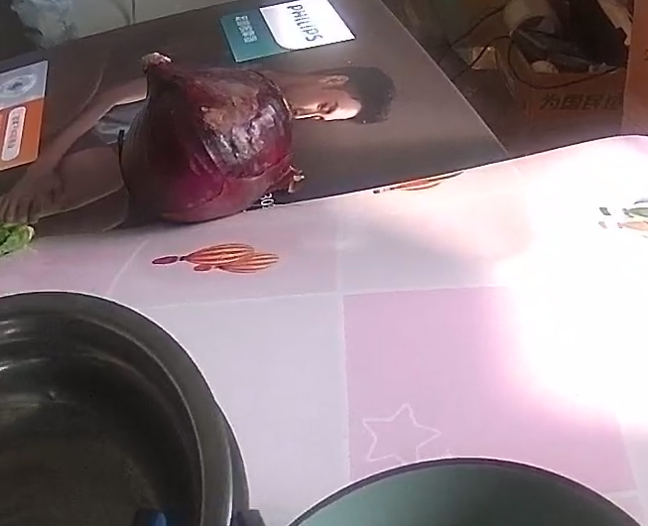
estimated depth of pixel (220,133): 37.3 centimeters.
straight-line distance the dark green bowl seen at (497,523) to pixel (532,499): 1.0 centimeters.
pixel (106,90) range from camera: 56.7 centimeters.
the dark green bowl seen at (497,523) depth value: 16.2 centimeters.
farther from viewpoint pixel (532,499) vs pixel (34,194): Pixel (34,194).
